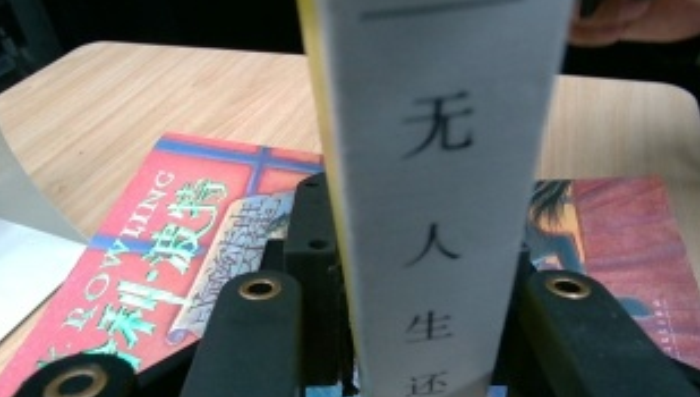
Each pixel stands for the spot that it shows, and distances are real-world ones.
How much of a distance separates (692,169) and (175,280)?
314mm

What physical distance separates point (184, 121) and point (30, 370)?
269 mm

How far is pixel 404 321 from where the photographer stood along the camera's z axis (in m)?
0.063

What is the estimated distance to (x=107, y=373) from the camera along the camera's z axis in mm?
60

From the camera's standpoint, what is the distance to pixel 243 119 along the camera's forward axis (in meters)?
0.404

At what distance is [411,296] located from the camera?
0.060m

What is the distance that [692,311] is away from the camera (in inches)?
6.61

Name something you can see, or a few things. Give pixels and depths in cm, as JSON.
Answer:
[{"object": "red-covered book", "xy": [186, 237], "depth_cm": 21.3}]

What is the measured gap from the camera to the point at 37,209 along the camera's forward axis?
0.293m

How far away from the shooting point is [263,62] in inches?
19.19

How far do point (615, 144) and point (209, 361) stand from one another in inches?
13.52

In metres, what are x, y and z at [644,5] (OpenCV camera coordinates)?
(0.116, -0.076, 0.197)

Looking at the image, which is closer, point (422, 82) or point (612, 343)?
point (422, 82)

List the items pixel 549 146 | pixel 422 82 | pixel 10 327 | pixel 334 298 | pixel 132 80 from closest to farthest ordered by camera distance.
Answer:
pixel 422 82 → pixel 334 298 → pixel 10 327 → pixel 549 146 → pixel 132 80

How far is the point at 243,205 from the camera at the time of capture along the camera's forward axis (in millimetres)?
224

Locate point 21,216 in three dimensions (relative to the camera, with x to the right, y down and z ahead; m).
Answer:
(-0.206, 0.011, 0.306)

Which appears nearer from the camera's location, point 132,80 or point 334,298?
point 334,298

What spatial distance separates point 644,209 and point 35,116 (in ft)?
1.541
